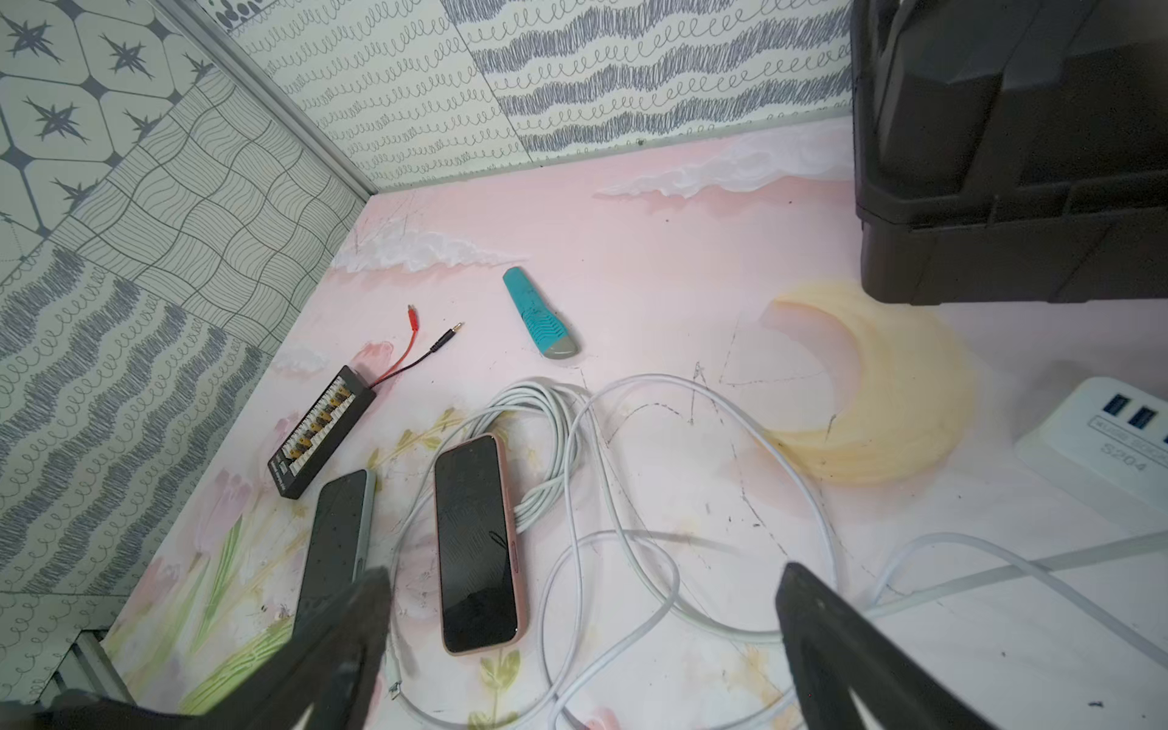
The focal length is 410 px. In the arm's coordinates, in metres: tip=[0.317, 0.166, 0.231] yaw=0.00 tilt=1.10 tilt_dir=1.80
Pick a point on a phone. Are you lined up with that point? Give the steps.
Phone: at (480, 584)
Spot straight below the gripper: (712, 629)
Error right in the picture ≈ -0.166 m
Error up in the picture ≈ 0.026 m
Picture right, in the arm's axes = (cos(yaw), sin(yaw)) = (cos(0.00), sin(0.00)) = (1.000, 0.000)
Picture up, in the arm's axes = (-sin(yaw), cos(yaw)) = (0.000, 1.000)
Move = error right × picture right + error up × picture up = -0.166 × (1.000, 0.000) + 0.026 × (0.000, 1.000) = (-0.166, 0.026) m
Target = tip + move = (0.317, 0.166) + (-0.166, 0.026) = (0.151, 0.192) m
Length of the move = √((-0.166)² + 0.026²) = 0.168 m
Lined up (within 0.02 m)? 0.168 ≥ 0.02, so no
